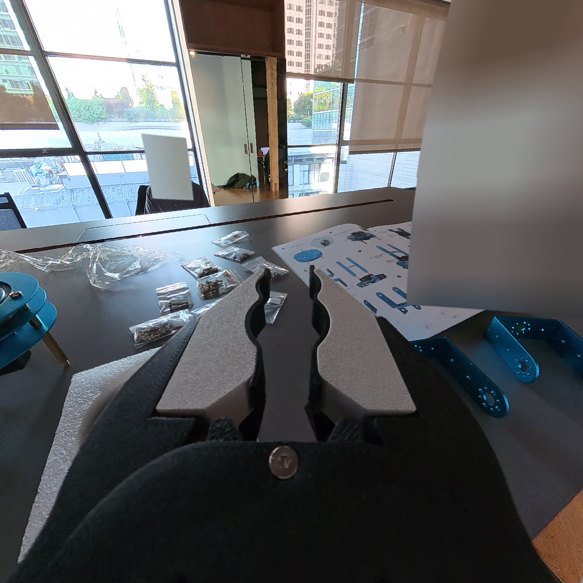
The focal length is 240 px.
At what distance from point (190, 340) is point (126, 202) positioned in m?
3.790

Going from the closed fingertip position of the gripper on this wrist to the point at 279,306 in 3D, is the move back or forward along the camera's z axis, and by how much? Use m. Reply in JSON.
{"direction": "forward", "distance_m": 0.139}

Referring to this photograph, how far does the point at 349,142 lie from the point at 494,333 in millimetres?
4149

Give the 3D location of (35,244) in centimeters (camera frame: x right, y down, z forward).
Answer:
(-49.1, -9.0, 46.9)

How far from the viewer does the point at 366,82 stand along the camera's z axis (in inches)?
130.91

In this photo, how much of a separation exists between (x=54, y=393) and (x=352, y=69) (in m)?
4.324

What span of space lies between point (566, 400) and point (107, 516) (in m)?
0.284

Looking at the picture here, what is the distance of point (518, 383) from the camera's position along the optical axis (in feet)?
0.656

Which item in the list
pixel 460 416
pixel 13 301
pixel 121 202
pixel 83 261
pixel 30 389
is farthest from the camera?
pixel 121 202

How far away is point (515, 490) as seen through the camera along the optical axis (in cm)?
14.0

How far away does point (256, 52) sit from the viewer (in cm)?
232.5

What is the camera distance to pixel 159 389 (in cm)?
6.9

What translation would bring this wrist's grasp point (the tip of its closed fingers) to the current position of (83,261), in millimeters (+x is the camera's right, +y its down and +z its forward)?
(-307, -30, 208)

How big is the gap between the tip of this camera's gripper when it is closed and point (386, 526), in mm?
125

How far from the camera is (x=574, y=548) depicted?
0.121 m

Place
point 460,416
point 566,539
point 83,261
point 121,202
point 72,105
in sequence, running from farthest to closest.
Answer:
1. point 121,202
2. point 72,105
3. point 83,261
4. point 566,539
5. point 460,416

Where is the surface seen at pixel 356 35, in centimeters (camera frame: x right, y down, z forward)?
(80.2, -315.0, 301.2)

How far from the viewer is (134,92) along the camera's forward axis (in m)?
2.611

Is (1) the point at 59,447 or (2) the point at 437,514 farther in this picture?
(1) the point at 59,447

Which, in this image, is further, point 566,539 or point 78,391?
point 78,391

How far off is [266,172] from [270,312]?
3127mm

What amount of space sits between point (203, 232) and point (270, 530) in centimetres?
53.2

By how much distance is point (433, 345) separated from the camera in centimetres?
21.3

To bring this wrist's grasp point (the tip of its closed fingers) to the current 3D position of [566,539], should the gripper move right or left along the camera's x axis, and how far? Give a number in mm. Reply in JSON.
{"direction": "right", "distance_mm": 140}

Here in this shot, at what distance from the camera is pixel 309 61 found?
2.953m

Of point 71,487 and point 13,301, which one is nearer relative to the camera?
point 71,487

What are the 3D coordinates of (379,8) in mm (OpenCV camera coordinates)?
(1068, -3426, 2963)
